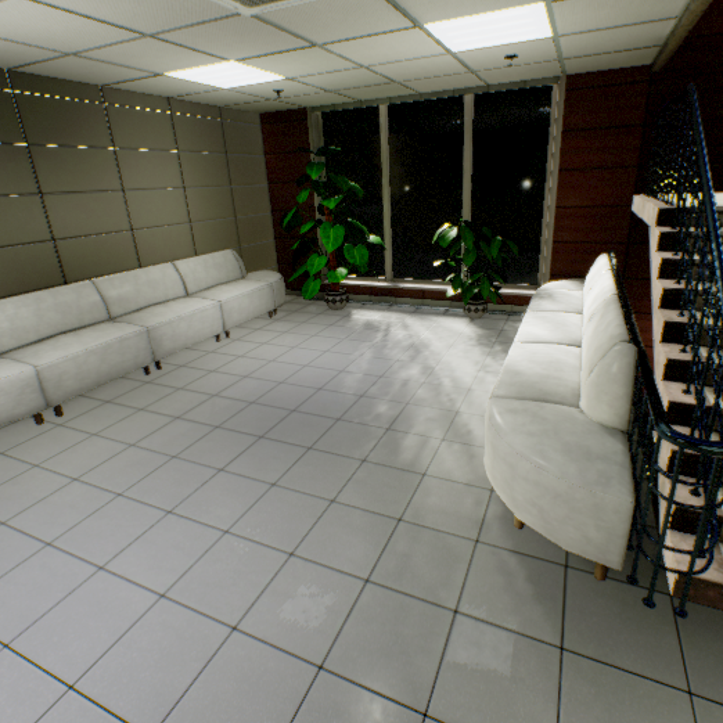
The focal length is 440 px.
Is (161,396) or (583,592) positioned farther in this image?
(161,396)

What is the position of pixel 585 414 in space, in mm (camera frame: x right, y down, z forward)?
(1438, 335, 2809)

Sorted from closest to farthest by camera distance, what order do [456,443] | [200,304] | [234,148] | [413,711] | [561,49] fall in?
[413,711], [456,443], [561,49], [200,304], [234,148]

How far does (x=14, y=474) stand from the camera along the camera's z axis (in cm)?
372

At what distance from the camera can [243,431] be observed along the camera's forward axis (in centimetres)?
410

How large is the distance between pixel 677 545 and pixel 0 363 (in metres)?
5.50

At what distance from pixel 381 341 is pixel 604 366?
3.63 meters

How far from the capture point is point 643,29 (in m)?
3.80

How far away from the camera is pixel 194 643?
2.28 m

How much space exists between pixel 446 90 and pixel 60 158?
16.7 feet

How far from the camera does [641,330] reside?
6.32 m

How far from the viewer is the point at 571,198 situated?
6.07 meters

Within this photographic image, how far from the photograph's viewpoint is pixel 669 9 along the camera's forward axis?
3.31 metres

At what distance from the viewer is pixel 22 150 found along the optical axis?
183 inches

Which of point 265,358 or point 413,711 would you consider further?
point 265,358

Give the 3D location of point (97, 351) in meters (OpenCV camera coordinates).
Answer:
(-2.76, -0.13, 4.78)

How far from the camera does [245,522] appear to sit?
9.92ft

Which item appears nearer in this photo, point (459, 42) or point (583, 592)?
point (583, 592)

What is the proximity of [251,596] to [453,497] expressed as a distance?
1.41 metres

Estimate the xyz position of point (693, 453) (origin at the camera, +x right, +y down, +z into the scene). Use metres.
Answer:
(1.92, 0.53, 2.52)

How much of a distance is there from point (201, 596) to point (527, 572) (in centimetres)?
179

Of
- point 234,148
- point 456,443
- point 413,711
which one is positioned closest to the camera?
point 413,711

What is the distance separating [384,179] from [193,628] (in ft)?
22.0
